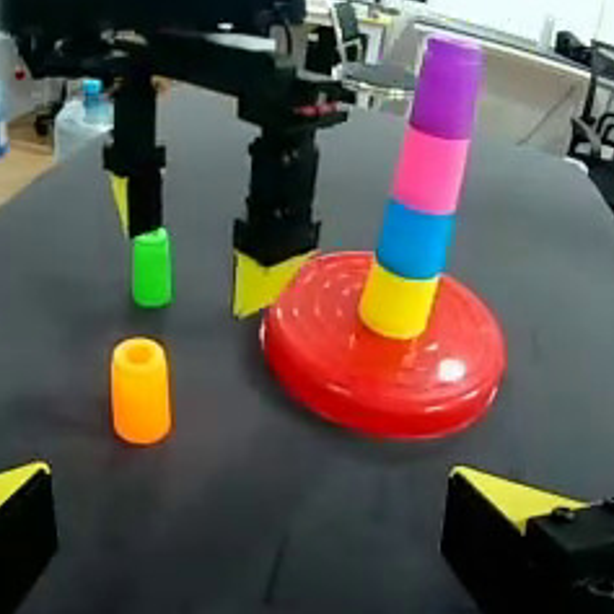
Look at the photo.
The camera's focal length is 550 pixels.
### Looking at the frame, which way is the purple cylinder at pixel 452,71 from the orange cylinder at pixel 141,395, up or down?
up

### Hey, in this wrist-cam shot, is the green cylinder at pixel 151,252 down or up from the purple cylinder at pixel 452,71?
down

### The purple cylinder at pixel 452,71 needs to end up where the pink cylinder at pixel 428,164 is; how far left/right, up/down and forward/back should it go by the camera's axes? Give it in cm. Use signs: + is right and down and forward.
(-0.9, +4.7, +2.7)

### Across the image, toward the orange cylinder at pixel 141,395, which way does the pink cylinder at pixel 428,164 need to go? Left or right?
left

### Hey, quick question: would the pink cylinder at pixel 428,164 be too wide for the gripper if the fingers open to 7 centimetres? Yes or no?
no

